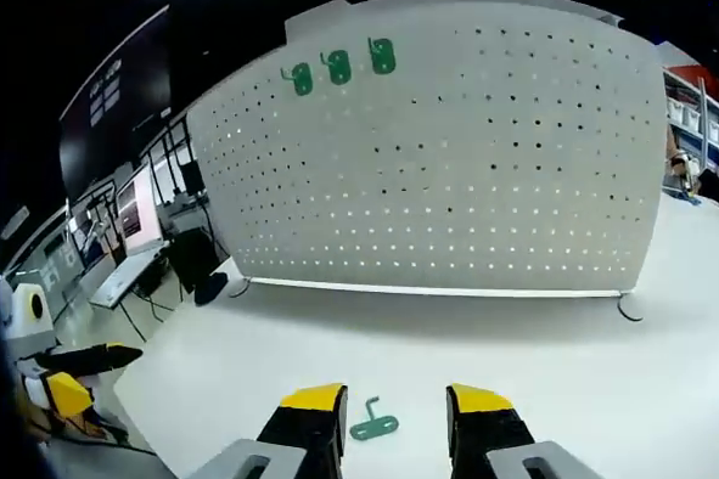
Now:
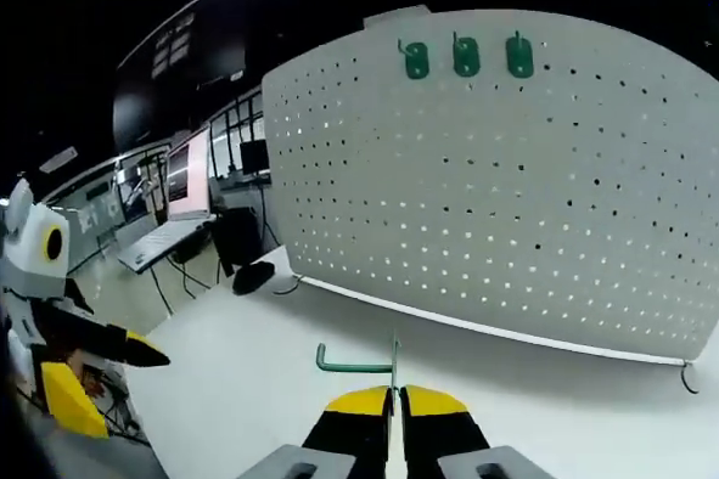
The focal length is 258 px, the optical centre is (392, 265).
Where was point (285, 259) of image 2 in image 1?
[234, 266]
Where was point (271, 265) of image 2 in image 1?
[224, 274]
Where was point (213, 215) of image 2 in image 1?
[167, 242]
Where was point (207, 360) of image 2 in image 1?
[185, 366]
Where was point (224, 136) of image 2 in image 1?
[164, 161]
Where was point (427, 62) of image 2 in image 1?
[311, 79]
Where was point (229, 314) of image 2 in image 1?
[196, 325]
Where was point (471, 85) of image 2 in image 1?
[346, 89]
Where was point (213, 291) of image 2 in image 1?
[178, 309]
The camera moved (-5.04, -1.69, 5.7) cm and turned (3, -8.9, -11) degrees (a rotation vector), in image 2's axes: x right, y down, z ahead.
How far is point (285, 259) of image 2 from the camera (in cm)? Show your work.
Match in image 1: (234, 266)
Lens distortion: too large to triangulate
Estimated depth ≈ 54.7 cm
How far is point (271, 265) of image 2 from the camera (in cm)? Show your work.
Match in image 1: (224, 274)
Lens distortion: too large to triangulate
Estimated depth ≈ 48.9 cm
